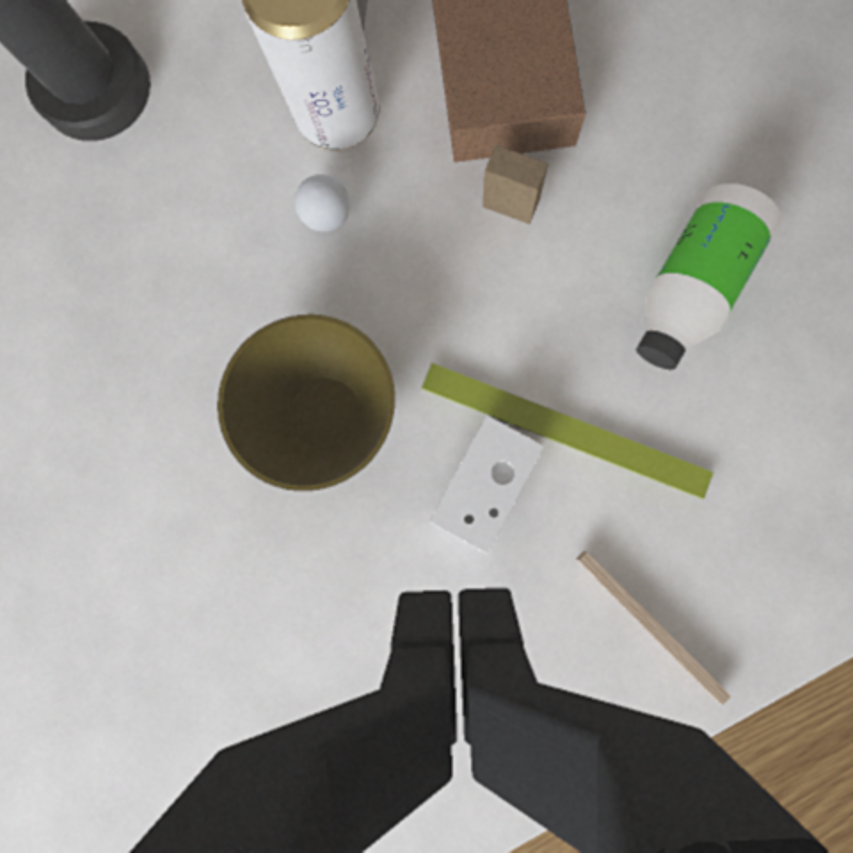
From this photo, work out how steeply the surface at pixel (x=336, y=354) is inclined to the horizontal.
around 59 degrees
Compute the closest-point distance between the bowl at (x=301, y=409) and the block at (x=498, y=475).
around 0.05 meters
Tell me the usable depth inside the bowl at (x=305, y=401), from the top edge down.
around 0.05 meters
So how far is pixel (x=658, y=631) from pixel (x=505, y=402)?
around 0.19 meters
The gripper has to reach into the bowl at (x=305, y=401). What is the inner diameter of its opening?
around 0.11 meters
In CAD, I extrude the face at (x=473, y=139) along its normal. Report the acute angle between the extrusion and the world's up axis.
around 90 degrees
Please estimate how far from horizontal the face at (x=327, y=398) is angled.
around 0 degrees
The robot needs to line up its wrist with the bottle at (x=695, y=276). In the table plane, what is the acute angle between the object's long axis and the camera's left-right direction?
around 59 degrees
